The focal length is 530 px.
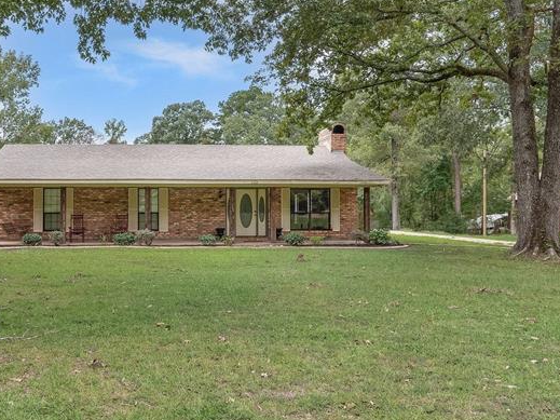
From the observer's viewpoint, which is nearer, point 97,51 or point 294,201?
point 97,51

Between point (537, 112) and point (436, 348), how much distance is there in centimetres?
2600

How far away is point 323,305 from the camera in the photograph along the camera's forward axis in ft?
23.6

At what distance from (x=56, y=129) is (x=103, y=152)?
1970 cm

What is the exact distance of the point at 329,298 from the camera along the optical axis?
7738 millimetres

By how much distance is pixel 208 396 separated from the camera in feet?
12.1

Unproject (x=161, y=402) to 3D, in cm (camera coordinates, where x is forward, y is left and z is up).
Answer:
(352, 81, -131)

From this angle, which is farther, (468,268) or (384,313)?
(468,268)

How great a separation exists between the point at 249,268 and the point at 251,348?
611cm

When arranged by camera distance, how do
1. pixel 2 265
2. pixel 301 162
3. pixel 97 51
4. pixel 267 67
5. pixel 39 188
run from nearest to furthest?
pixel 97 51 → pixel 2 265 → pixel 267 67 → pixel 39 188 → pixel 301 162

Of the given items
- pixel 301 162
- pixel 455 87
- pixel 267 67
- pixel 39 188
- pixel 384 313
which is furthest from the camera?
pixel 455 87

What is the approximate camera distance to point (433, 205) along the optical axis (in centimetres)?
3552

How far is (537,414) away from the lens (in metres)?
3.78

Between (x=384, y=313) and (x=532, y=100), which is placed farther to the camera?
(x=532, y=100)

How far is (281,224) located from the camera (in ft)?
61.8

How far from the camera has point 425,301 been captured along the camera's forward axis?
776 centimetres

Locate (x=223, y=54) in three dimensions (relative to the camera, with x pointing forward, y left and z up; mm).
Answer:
(10829, 1186, 3181)

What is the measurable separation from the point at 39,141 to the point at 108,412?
29.3m

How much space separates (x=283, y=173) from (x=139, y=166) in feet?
16.6

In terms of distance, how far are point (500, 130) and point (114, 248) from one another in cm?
2417

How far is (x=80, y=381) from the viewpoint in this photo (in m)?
3.79

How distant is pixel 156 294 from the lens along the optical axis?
758 cm

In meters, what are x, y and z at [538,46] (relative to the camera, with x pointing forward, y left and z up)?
(18.34, -7.83, 5.07)
